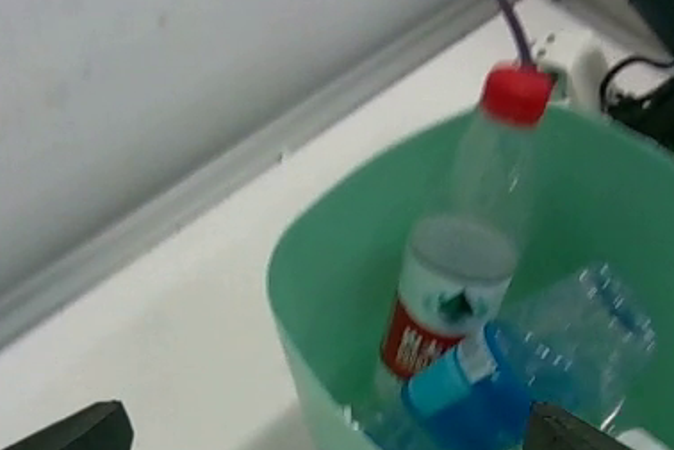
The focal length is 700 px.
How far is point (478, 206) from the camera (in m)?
0.367
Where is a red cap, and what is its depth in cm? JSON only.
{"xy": [516, 90], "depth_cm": 32.2}
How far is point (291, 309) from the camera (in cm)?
35.8
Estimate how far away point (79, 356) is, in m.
0.585
